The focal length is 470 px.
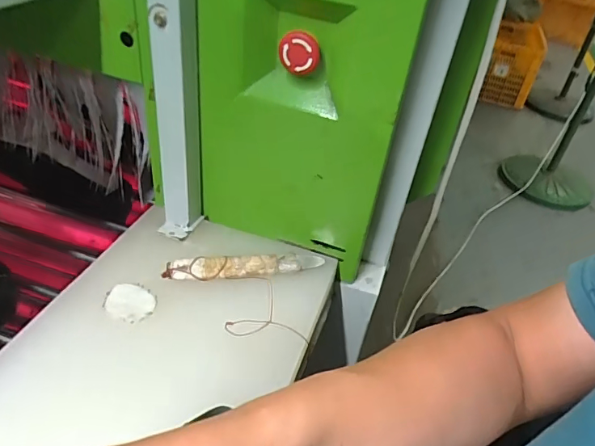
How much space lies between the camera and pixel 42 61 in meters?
0.53

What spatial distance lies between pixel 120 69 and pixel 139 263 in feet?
0.65

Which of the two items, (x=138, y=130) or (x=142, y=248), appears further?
(x=138, y=130)

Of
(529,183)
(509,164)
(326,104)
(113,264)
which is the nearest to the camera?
(326,104)

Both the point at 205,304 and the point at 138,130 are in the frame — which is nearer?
the point at 205,304

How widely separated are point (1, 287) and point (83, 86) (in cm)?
23.3

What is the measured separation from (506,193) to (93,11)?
2.10m

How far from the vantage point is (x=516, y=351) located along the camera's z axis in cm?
32.7

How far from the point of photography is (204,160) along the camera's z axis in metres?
0.53

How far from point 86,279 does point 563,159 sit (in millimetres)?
2115

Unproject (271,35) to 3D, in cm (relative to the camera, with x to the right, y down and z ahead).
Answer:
(-2.6, -19.1, 47.8)

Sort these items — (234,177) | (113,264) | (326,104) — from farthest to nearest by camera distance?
1. (234,177)
2. (113,264)
3. (326,104)

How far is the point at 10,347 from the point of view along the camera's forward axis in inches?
15.82

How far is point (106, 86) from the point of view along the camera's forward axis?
0.52 m

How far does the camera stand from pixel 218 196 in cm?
57.1

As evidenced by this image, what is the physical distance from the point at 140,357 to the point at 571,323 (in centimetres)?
35.6

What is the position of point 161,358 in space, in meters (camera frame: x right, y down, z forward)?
(-0.126, 0.126, 0.440)

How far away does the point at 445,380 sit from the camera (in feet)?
0.99

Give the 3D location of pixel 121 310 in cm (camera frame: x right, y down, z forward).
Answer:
(-16.4, 8.2, 44.4)

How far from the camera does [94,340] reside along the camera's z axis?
42.5 cm

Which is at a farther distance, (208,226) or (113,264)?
(208,226)

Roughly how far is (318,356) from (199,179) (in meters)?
0.26

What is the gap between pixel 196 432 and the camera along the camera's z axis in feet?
0.67
